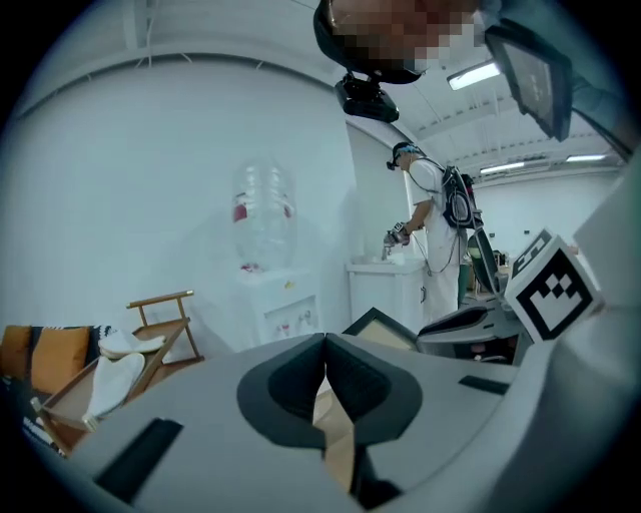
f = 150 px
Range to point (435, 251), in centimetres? 95.1 centimetres
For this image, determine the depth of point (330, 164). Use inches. 46.9 inches
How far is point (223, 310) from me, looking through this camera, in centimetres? 75.6 centimetres
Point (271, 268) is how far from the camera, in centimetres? 57.3 centimetres
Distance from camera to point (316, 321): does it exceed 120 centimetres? No
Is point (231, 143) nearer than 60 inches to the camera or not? Yes
